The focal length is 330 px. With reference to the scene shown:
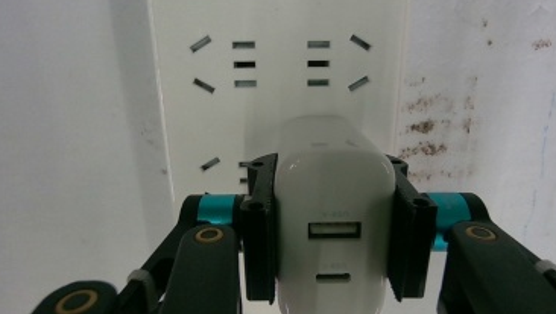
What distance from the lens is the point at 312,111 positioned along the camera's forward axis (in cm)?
11.9

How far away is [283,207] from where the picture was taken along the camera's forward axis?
0.269 ft

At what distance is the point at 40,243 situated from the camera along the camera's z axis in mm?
167

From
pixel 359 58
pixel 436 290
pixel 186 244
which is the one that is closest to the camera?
pixel 186 244

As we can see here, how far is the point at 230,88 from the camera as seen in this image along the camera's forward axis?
11.7 centimetres

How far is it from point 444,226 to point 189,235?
0.060m

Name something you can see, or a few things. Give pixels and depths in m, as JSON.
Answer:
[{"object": "white USB charger", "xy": [333, 246], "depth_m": 0.083}]

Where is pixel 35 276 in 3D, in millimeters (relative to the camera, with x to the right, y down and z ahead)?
(-124, 62, 172)

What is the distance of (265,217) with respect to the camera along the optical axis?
7.5 centimetres

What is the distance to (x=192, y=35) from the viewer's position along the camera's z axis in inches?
4.42

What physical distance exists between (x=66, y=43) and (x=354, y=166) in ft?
0.435

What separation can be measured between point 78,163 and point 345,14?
0.133 metres

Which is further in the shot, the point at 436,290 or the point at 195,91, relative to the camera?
the point at 436,290

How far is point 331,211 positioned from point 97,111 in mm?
119

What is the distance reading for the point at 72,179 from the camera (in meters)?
0.157

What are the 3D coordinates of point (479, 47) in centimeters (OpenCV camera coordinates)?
(8.8, -4.8, 14.1)

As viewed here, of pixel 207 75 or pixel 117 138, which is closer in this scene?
pixel 207 75

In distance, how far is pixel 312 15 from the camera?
11.1 centimetres
